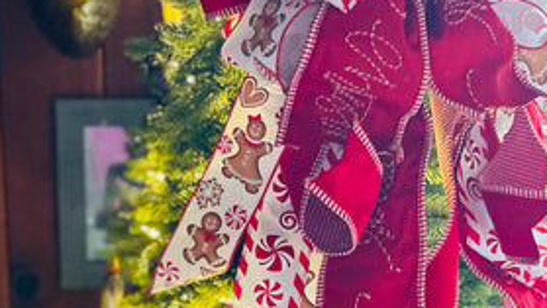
**Could you estimate how far the photo in frame at (x=91, y=181) is from the camera? Use centimeters. Tell me briefly.**
About 160.4 centimeters.

**Could you estimate how far point (x=449, y=34) is from the camera? Use centimeters. Tell me briefly.**
About 78.6 centimeters.

**Could you estimate how far point (x=447, y=63) is from the camera? Use centimeters. Tell me briefly.**
About 78.2 centimeters.

**Could you estimate how far point (x=391, y=212) is from the camera? Use centimeters. Tell me briefly.**
About 78.2 centimeters.

**Could you estimate how far point (x=446, y=2) is from the camera? Use centimeters. Tell me briefly.**
About 79.7 centimeters.

**How far does point (x=391, y=212) sit from the photo in frame at (x=91, y=181)? Use centimeters. Tell me briefly.**
Around 90.5 centimeters.

